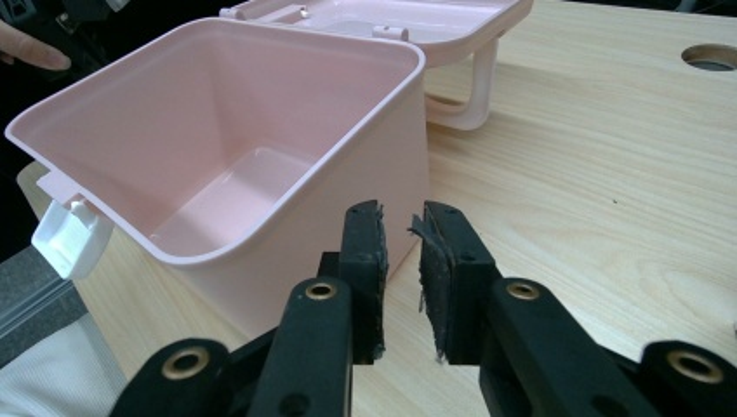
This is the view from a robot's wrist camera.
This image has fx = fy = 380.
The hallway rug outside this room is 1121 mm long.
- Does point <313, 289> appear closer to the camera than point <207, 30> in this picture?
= Yes
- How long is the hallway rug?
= 1121 mm
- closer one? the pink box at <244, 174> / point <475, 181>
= point <475, 181>
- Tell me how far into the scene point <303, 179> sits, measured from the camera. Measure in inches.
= 5.8
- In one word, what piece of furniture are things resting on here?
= Table
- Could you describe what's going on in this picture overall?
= A pale pink plastic container stands open and empty on a light wood-grain surface, with its lid folded back and a white latch at the front. A black two-fingered gripper reaches in from the bottom of the view. Part of a person's hand shows at the upper left.
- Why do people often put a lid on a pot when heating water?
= To trap heat so it boils faster.
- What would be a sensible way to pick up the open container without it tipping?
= Hold opposite sides and keep it level.
